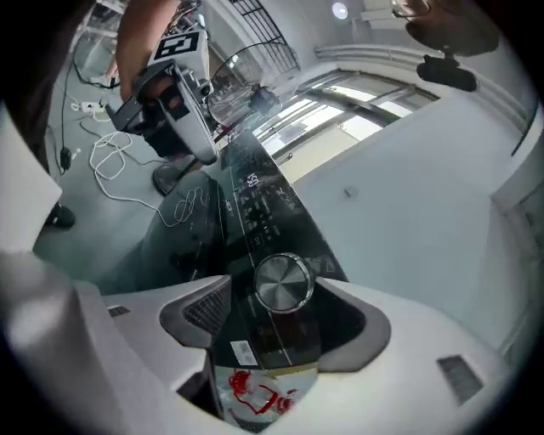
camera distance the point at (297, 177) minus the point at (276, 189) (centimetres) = 143.5
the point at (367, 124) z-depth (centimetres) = 145.3
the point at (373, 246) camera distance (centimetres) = 67.6
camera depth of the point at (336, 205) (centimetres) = 90.5
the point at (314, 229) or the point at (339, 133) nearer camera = point at (314, 229)
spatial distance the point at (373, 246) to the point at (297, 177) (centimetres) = 122.2
